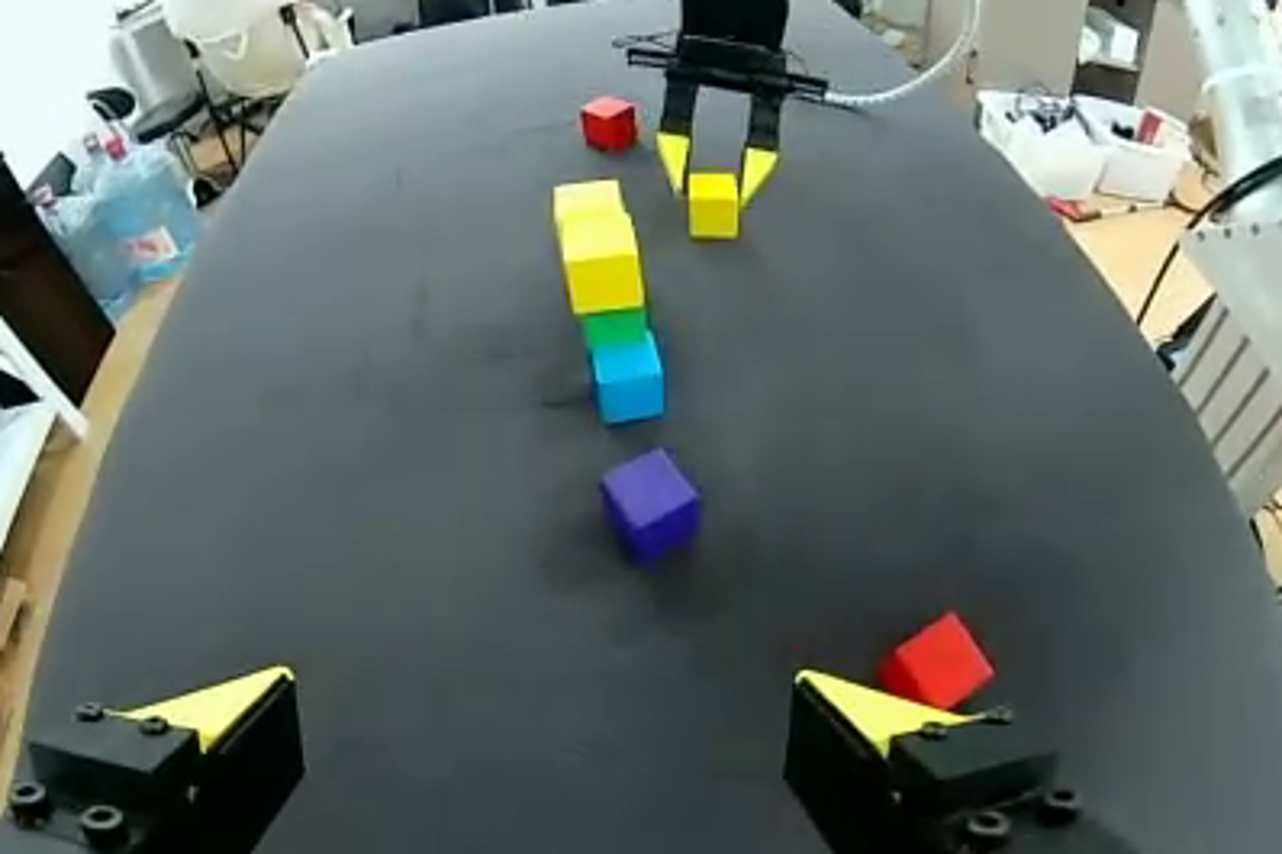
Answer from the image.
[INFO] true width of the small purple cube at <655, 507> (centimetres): 3.5
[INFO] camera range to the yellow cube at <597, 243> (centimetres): 27.7
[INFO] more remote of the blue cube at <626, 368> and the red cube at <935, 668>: blue cube
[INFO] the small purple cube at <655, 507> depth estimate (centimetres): 26.5
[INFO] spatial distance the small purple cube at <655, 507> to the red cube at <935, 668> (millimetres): 127
